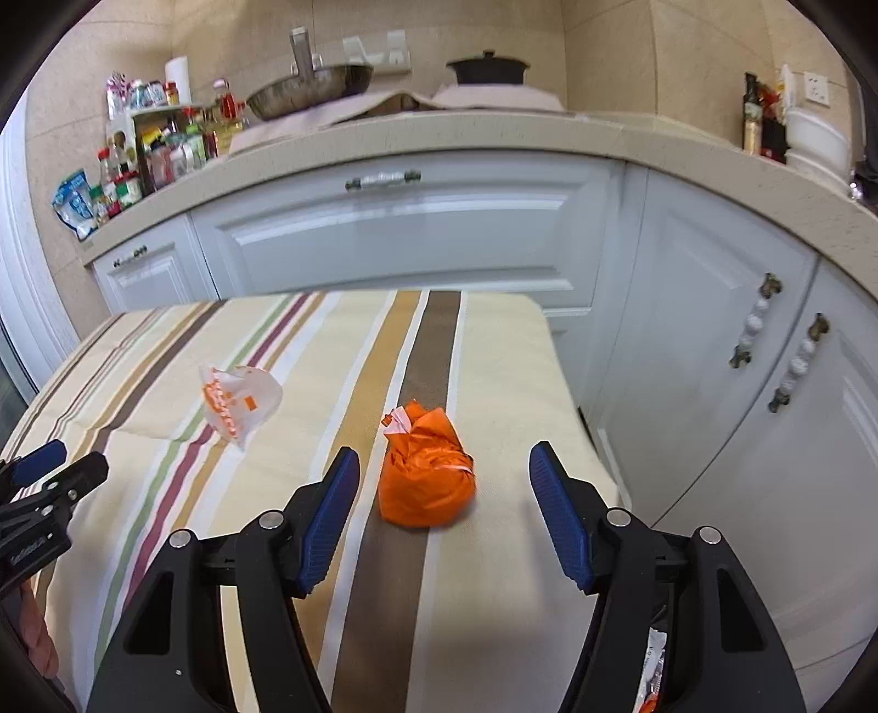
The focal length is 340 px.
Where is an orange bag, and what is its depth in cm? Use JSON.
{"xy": [428, 479], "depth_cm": 12.6}
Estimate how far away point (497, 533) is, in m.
0.14
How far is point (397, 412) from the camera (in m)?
0.16
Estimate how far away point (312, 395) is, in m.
0.21
